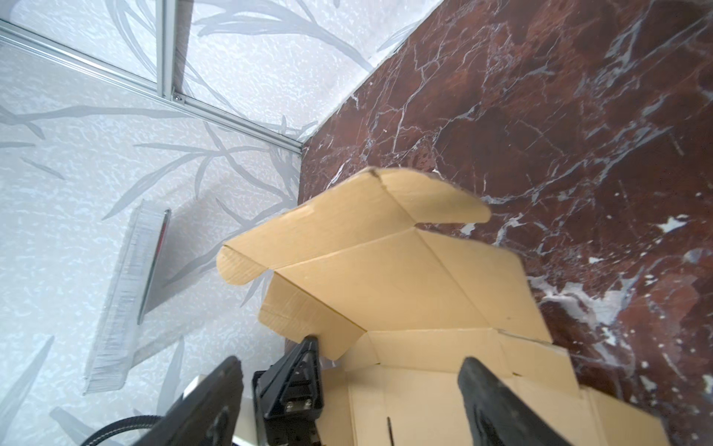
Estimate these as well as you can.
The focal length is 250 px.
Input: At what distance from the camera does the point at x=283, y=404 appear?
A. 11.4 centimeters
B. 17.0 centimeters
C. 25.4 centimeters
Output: C
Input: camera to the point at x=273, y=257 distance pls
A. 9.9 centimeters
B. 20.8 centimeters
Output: B
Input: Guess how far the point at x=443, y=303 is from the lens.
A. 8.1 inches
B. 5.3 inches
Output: A
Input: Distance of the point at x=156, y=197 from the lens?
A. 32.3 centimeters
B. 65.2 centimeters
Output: B
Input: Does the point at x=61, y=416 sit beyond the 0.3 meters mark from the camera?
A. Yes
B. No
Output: A
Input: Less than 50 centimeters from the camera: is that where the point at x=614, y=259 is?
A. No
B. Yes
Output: B
